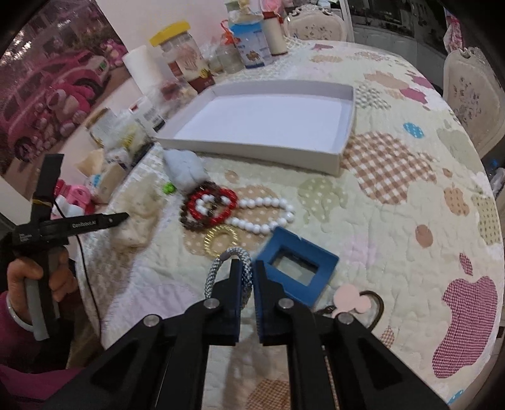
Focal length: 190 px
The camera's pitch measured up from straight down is 37°.
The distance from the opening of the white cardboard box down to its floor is 31 mm.
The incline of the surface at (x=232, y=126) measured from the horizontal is 1°.
